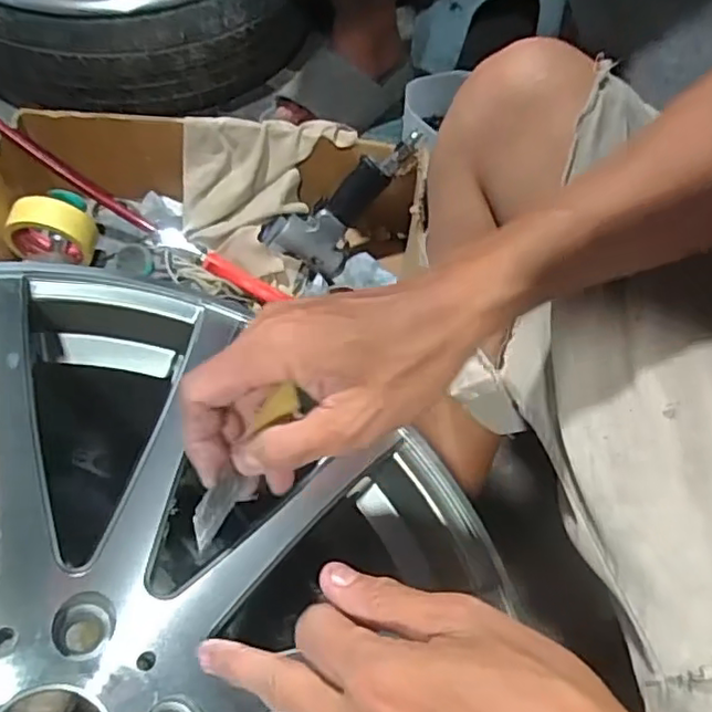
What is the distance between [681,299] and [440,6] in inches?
31.08

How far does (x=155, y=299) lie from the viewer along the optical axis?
402 millimetres

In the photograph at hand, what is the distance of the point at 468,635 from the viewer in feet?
0.81

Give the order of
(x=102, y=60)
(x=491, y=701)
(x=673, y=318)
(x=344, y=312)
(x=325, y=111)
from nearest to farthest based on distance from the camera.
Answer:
(x=491, y=701)
(x=344, y=312)
(x=673, y=318)
(x=102, y=60)
(x=325, y=111)

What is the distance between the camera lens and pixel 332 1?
973 mm

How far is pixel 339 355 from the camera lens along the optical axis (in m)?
0.28

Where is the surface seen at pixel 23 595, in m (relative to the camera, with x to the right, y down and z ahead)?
(-0.161, 0.116, 0.321)

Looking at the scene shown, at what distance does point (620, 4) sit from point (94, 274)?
162.1 cm

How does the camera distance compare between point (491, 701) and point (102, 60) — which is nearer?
point (491, 701)

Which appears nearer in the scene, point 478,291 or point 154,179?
point 478,291

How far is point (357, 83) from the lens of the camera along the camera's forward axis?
95.4 cm

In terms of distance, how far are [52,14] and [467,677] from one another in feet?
2.99

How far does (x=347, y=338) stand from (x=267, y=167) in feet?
1.83

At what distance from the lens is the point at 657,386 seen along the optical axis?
348 millimetres

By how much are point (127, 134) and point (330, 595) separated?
2.203ft

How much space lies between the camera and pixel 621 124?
395 millimetres

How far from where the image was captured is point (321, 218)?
0.79m

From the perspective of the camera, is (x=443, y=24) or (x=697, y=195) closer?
(x=697, y=195)

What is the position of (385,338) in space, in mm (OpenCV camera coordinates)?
(13, -7, 286)

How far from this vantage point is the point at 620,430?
0.34m

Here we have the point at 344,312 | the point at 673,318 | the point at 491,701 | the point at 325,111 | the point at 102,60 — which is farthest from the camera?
the point at 325,111

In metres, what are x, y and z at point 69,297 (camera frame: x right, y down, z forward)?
(-0.167, -0.034, 0.386)

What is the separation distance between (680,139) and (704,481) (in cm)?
16.2
